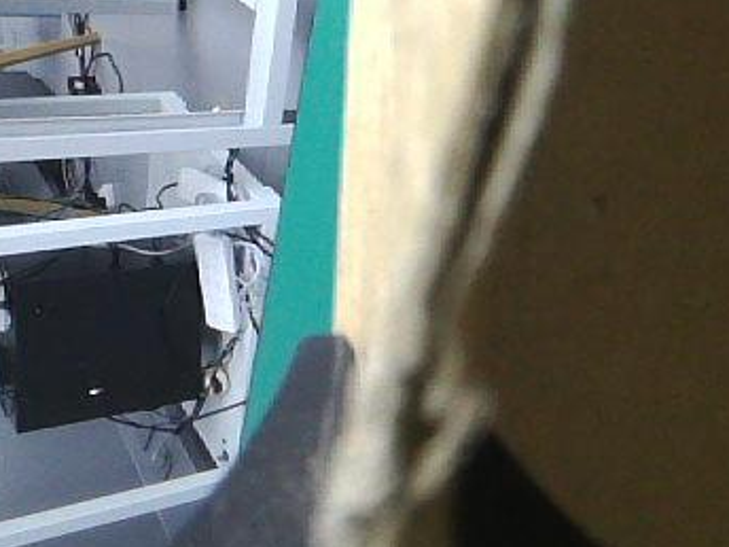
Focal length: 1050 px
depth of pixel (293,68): 255.8 cm
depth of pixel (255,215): 246.3 cm
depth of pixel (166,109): 301.4 cm
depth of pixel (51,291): 241.8 cm
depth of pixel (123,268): 250.7 cm
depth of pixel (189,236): 262.4 cm
